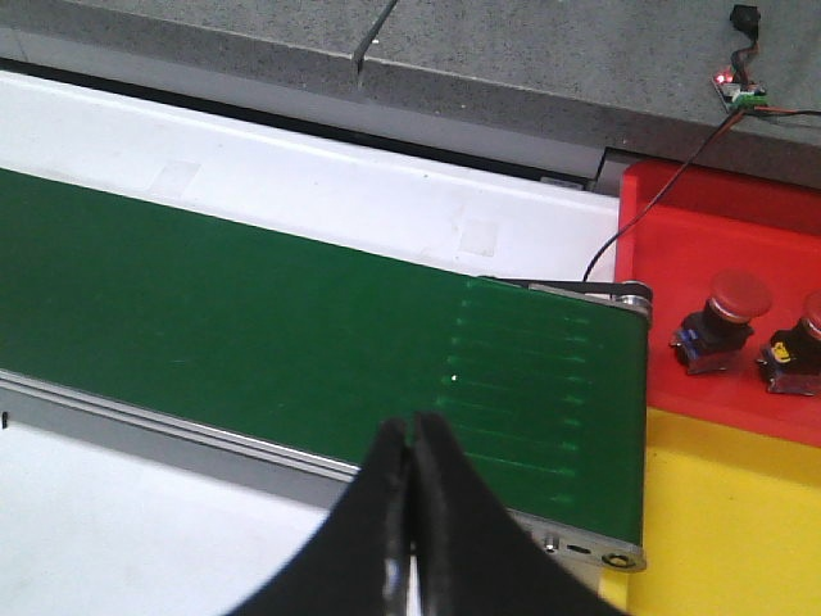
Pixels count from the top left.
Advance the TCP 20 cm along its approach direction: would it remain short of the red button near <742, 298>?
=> yes
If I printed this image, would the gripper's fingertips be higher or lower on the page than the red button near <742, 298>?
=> The gripper's fingertips are lower in the image.
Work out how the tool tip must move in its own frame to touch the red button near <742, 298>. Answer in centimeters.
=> You'd move 21.0 cm to the right, 7.2 cm down and 27.2 cm forward.
